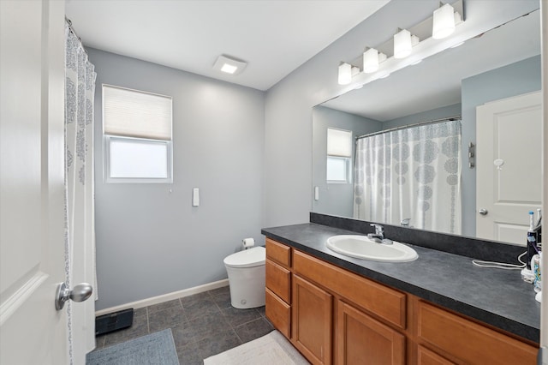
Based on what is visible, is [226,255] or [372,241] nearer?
[372,241]

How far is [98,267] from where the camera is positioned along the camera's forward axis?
82.7 inches

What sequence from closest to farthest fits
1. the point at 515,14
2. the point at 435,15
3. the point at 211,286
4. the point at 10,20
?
the point at 10,20 < the point at 515,14 < the point at 435,15 < the point at 211,286

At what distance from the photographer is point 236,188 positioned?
9.43 feet

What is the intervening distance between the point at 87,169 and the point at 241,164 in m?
1.56

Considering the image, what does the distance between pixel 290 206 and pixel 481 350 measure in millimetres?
1908

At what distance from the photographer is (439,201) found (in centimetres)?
138

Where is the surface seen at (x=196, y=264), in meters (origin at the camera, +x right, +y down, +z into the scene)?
(-0.89, 0.94, 2.58)

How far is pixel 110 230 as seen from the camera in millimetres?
2150

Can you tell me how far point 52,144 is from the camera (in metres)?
0.58

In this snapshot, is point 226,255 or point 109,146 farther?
point 226,255

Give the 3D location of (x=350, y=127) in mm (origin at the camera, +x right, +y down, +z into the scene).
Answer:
(675, -487, 1987)

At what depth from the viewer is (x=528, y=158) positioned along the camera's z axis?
1.03 metres

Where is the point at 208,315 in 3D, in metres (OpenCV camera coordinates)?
(-0.62, 1.26, 2.13)

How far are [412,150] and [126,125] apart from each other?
8.36 ft

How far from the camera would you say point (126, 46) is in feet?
6.81

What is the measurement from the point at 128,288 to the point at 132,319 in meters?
0.30

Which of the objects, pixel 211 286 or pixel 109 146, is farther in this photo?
pixel 211 286

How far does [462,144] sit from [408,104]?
18.4 inches

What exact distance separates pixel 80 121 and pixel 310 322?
2068 mm

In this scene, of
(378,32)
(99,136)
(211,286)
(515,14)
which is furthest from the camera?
(211,286)

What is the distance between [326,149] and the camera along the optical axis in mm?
2156

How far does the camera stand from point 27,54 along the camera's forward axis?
443 mm
